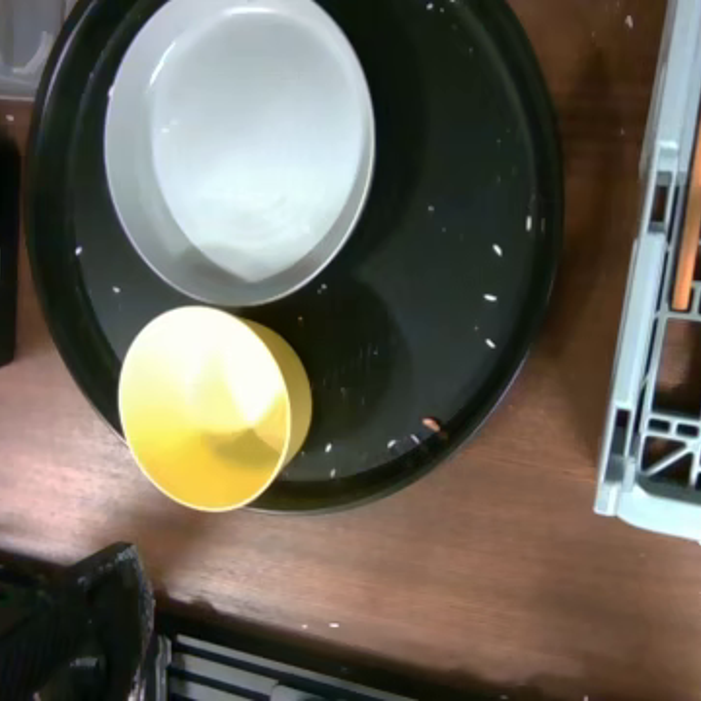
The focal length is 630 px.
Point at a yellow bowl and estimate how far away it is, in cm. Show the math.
Location: (213, 392)
Endpoints: (134, 343), (283, 465)
Span in the image = sqrt((283 - 134)**2 + (465 - 343)**2) = 193 px
Real span ~ 11.6 cm
Distance from the camera = focal length * real span / span in the image = 630 * 11.6 / 193 = 37.9 cm
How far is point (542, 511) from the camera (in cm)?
36.3
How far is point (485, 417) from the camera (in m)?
0.343
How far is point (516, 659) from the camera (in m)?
0.378
